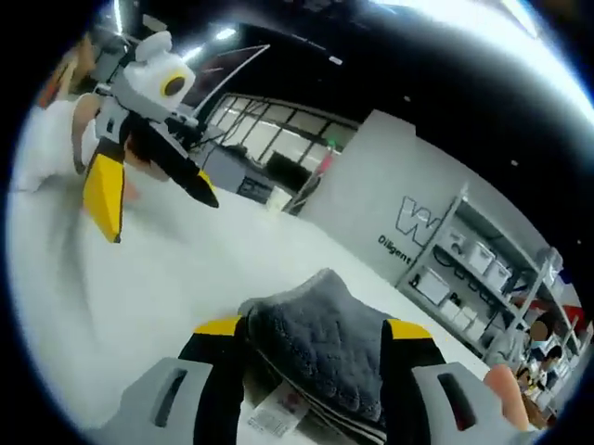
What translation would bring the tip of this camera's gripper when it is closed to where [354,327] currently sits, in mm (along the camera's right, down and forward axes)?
(32, 35, 37)

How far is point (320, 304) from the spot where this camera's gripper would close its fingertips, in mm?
38

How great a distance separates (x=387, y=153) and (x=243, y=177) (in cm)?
197.3

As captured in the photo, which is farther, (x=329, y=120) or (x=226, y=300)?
(x=329, y=120)

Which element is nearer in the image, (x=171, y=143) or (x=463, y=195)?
(x=171, y=143)

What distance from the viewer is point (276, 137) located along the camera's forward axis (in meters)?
4.072

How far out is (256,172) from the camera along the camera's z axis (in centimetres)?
206.7

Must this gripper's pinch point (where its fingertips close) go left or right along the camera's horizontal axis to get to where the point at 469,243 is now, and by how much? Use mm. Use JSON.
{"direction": "right", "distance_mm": 1710}

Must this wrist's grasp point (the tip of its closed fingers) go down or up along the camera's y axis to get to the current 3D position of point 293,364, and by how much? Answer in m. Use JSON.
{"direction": "down", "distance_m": 0.027}

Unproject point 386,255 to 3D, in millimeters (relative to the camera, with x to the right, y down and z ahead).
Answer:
(1047, 319, 2471)

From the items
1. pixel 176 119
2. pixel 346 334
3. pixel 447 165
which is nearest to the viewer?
pixel 346 334

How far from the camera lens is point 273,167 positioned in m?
3.799

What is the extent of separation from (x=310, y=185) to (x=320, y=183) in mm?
191

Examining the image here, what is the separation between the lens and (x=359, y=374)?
0.109 metres

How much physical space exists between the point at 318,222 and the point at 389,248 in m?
1.055

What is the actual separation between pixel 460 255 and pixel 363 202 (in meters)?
1.469

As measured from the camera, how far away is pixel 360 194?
103.22 inches

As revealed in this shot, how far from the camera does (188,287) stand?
0.157 metres

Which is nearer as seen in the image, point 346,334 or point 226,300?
point 346,334

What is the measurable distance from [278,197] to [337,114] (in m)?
3.543

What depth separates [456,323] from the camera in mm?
1619

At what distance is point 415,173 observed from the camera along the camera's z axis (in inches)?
92.84

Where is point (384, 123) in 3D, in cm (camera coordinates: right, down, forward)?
(115.7, -163.3, 248.8)

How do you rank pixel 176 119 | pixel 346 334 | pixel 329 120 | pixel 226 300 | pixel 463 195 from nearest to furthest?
1. pixel 346 334
2. pixel 226 300
3. pixel 176 119
4. pixel 463 195
5. pixel 329 120

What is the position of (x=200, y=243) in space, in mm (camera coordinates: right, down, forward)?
(-143, 16, 235)

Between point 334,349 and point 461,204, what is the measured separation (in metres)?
2.330

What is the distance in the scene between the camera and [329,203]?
108.36 inches
